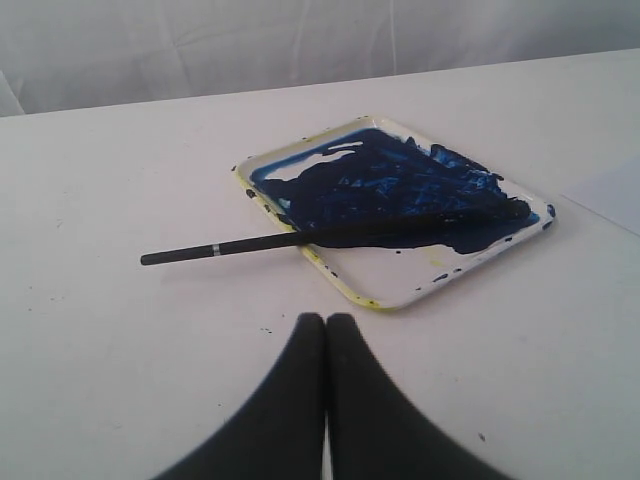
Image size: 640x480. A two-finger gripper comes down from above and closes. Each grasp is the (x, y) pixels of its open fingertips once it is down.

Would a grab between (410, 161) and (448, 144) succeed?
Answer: Yes

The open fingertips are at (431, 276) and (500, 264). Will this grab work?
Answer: No

